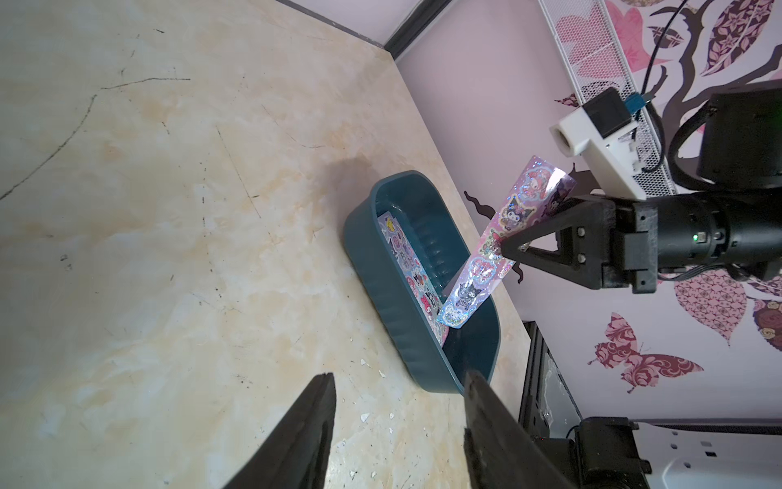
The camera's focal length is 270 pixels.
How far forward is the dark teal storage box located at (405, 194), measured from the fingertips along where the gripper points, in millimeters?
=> 303 millimeters
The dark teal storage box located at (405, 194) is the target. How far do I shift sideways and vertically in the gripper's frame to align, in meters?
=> right: 0.017 meters, down: 0.038 meters
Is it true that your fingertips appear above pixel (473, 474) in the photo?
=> yes
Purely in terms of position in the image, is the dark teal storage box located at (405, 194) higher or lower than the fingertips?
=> higher
